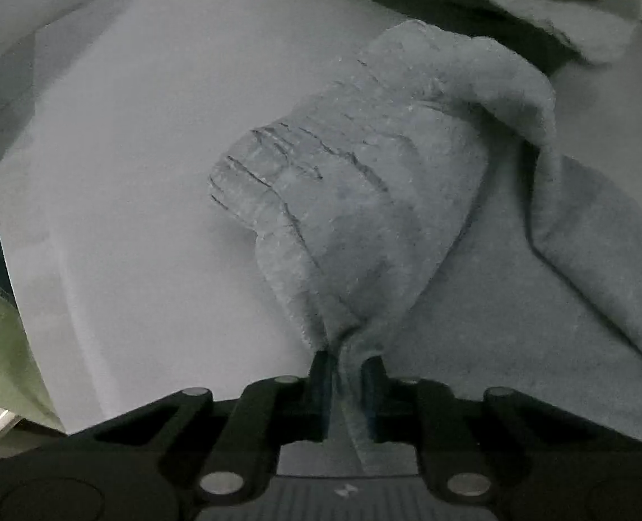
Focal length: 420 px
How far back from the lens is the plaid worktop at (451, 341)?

not found

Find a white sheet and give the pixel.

(132, 170)

